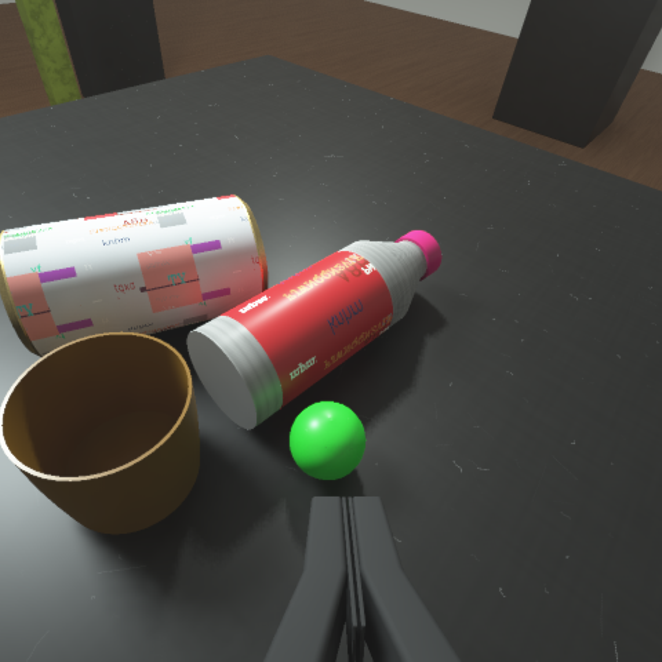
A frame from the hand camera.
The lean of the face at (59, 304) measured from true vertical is 26 degrees.
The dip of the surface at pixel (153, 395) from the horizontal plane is 85 degrees.
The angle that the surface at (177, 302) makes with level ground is 86 degrees.
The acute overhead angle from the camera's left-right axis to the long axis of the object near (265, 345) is 46 degrees.
